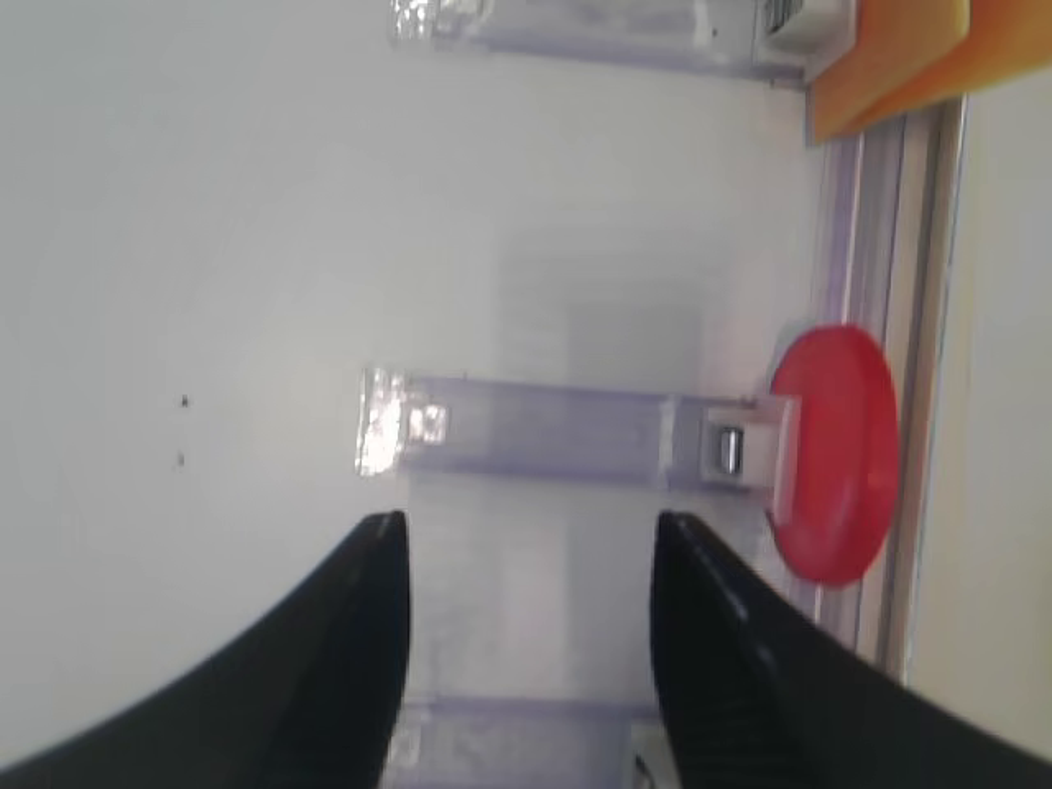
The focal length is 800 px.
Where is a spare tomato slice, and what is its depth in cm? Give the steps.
Location: (834, 454)
Opposite edges: (833, 326), (837, 587)
Apparent size = √((837 − 833)² + (587 − 326)²) = 261 px
Real size ≈ 7.9 cm
Distance = focal length × real size / apparent size = 800 × 7.9 / 261 = 24.2 cm
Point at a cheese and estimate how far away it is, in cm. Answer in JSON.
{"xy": [896, 59], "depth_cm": 23.6}
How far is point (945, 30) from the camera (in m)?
0.209
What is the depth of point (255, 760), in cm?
6.0
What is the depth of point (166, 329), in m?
0.288
